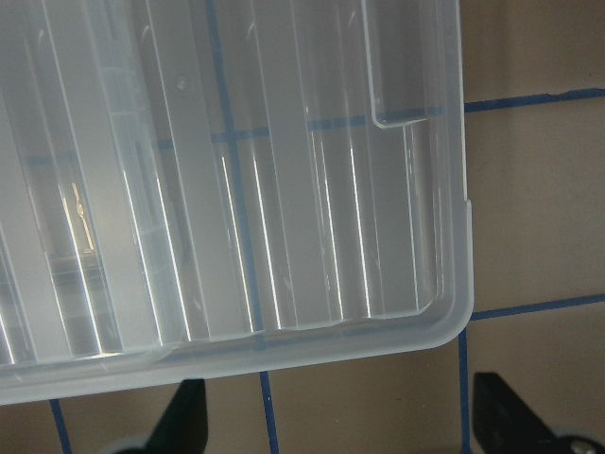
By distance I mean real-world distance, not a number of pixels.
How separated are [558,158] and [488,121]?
92 millimetres

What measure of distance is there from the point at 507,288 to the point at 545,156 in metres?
0.156

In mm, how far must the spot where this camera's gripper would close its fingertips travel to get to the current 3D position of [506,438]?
59

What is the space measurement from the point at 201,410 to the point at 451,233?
0.213m

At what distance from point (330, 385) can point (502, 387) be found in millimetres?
424

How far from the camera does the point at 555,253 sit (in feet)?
1.673

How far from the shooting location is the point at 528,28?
453mm

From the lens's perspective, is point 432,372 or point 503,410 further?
point 432,372

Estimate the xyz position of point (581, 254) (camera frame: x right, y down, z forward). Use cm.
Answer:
(32.4, 3.3, 51.3)

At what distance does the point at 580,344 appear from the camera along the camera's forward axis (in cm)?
53.9

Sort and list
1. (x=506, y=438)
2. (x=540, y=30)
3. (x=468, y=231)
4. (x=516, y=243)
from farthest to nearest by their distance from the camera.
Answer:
(x=516, y=243) > (x=540, y=30) > (x=468, y=231) > (x=506, y=438)

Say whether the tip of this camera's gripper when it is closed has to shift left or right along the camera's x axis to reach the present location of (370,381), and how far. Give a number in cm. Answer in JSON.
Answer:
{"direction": "right", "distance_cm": 6.8}

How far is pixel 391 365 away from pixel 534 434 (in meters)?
0.437

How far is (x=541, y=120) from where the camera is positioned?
0.475 m

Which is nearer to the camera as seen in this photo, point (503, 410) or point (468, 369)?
point (503, 410)

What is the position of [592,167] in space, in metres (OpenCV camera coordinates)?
(0.322, -0.066, 0.490)

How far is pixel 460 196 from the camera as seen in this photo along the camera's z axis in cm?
28.7

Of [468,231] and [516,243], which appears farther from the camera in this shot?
[516,243]

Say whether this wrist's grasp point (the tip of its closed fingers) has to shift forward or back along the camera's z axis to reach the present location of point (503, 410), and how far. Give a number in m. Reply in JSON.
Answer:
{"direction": "back", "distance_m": 0.036}

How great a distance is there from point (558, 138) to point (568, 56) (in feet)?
0.280

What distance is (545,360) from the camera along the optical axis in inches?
21.30

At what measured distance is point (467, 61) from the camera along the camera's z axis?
0.456 metres

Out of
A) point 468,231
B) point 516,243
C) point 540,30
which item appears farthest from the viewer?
point 516,243

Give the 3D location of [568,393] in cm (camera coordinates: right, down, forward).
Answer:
(33.5, 21.1, 55.4)

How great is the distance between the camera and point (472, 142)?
0.479 m

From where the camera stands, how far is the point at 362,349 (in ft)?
1.059

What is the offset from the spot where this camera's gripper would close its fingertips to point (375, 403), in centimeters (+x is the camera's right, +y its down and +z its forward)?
(7.6, 15.8, 37.8)
